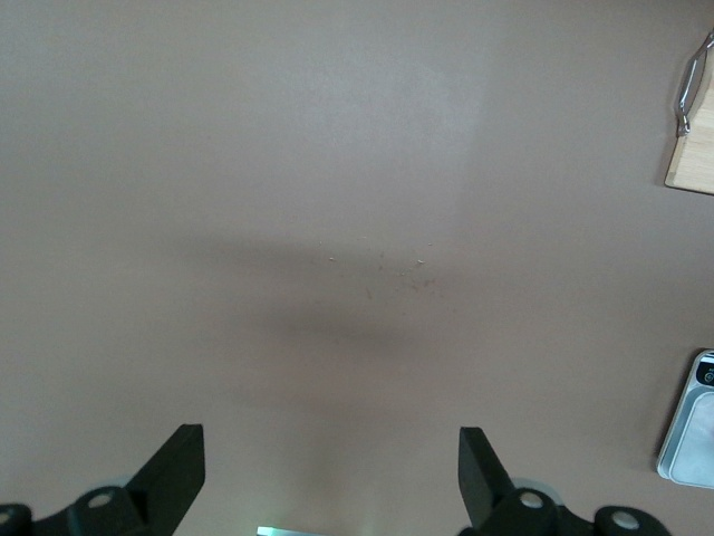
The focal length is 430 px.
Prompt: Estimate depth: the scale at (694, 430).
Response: 58.9 centimeters

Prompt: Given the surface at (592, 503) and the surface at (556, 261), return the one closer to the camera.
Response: the surface at (556, 261)

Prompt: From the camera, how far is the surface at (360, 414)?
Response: 61.8 centimeters

